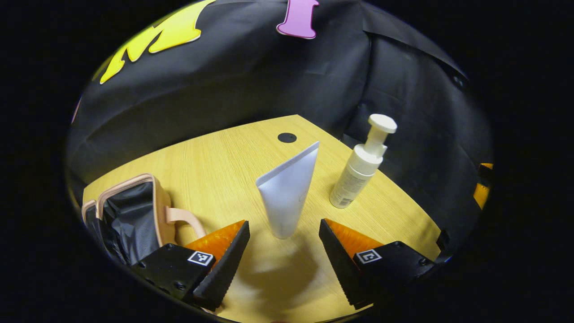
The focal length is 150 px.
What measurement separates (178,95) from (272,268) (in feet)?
1.557

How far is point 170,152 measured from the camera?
32.4cm

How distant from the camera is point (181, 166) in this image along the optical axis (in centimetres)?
29.4

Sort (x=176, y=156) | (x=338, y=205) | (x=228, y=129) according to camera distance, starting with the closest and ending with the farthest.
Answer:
(x=338, y=205) → (x=176, y=156) → (x=228, y=129)

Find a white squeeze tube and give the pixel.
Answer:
(287, 193)

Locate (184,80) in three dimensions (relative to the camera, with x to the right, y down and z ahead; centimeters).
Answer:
(-26.2, -24.0, 23.0)

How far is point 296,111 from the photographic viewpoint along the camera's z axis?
1.713ft

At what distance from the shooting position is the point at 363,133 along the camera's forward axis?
0.738 m

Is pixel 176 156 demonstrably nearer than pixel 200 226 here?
No

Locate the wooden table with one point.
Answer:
[215, 166]

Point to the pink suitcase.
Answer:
(130, 215)

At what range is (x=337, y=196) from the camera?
0.238 m

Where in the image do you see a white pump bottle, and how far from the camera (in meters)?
(361, 166), 0.175 meters

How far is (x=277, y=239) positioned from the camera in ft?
0.652

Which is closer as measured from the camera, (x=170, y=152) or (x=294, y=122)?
(x=170, y=152)

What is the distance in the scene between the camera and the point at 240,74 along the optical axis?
313mm

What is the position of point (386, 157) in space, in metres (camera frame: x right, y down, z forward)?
(0.644, -0.042, 0.751)

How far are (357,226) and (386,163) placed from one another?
2.514ft

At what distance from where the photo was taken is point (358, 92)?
0.637 metres

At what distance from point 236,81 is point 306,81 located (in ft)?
0.850

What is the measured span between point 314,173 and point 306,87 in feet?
1.233
